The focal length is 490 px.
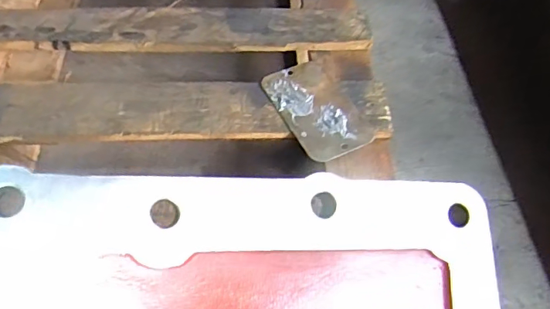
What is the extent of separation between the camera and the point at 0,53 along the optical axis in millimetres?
600

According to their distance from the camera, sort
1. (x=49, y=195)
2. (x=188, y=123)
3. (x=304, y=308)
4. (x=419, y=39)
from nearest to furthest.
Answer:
1. (x=49, y=195)
2. (x=304, y=308)
3. (x=188, y=123)
4. (x=419, y=39)

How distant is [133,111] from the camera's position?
20.94 inches

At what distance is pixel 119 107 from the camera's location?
0.53 metres

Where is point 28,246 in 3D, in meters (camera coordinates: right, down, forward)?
(-0.087, 0.032, 0.175)

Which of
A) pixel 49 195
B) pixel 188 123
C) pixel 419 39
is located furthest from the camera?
pixel 419 39

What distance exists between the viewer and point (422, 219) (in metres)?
0.22

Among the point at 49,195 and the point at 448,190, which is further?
the point at 448,190

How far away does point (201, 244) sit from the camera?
0.19 metres

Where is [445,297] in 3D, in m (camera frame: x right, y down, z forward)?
(0.075, 0.063, 0.216)

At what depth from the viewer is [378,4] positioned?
85.0 centimetres

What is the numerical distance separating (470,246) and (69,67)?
664 mm

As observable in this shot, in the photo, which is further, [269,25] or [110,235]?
[269,25]

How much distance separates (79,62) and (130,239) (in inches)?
24.67

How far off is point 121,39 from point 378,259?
488 millimetres

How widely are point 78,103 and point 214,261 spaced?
400 millimetres

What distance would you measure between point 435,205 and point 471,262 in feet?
0.10

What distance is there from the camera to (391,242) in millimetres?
215

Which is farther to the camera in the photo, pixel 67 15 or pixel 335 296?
pixel 67 15

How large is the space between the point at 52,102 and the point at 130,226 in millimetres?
406

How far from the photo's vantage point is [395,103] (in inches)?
28.32

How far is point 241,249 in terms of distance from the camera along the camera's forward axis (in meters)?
0.19

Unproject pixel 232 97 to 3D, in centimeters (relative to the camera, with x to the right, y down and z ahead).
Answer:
(-4.8, -6.3, 54.9)
